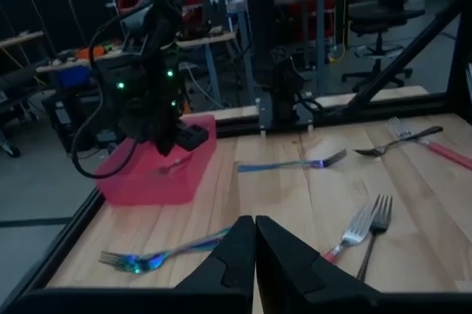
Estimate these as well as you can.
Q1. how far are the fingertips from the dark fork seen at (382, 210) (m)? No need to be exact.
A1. The dark fork seen at (382, 210) sits 0.40 m from the gripper's fingertips.

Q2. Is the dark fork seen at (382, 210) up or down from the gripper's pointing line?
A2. In the tool frame, pointing straight at the dark fork seen at (382, 210) requires the gripper to move down.

